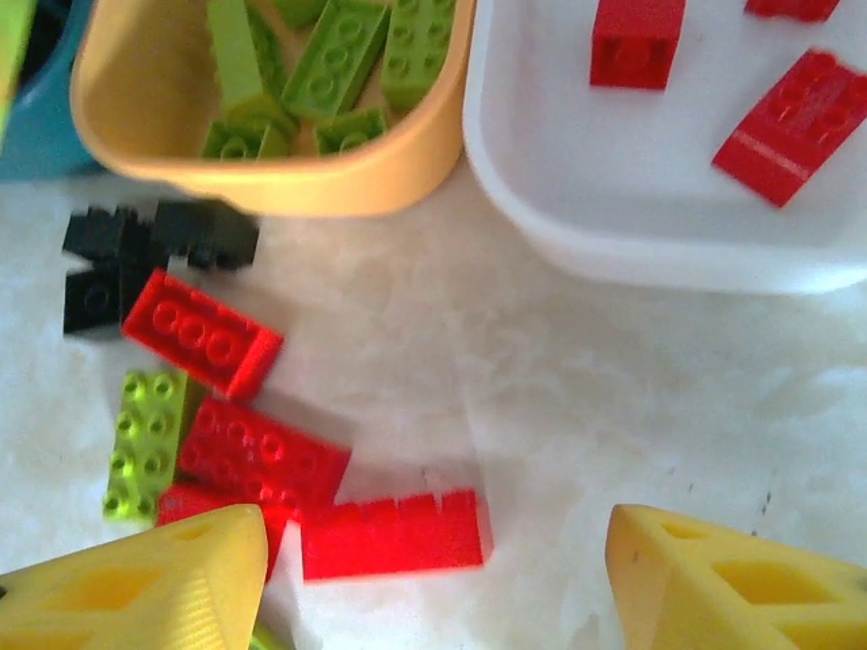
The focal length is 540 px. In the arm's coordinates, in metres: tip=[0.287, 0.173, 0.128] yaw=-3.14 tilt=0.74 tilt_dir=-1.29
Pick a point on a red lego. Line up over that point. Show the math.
Red lego: at (390, 534)
Where the gripper would land: (510, 498)
Error right in the image ≈ -0.038 m
Error up in the image ≈ -0.010 m
Image right, in the arm's axes = (cos(yaw), sin(yaw)) = (cos(-3.14), sin(-3.14)) = (-1.000, -0.002)
Image up, in the arm's axes = (-sin(yaw), cos(yaw)) = (0.002, -1.000)
Move = error right · image right + error up · image up = -0.038 · (-1.000, -0.002) + (-0.010) · (0.002, -1.000) = (0.038, 0.010) m
Target = tip + move = (0.287, 0.173) + (0.038, 0.010) = (0.325, 0.183) m
Length of the move = √(0.038² + 0.010²) = 0.039 m
Lined up before moving (within 0.02 m)? 0.039 ≥ 0.02, so no
